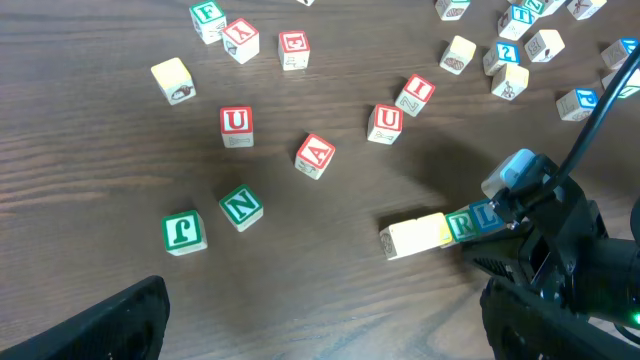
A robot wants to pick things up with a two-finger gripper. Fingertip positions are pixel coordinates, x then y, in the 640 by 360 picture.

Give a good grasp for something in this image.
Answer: [[434, 51], [471, 67]]

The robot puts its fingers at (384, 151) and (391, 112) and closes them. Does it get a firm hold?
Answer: Yes

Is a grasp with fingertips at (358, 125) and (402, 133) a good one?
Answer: Yes

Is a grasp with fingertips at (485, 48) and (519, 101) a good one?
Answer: Yes

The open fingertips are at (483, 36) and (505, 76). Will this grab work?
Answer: No

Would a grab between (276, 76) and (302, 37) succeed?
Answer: Yes

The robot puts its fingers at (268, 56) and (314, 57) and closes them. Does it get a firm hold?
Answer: Yes

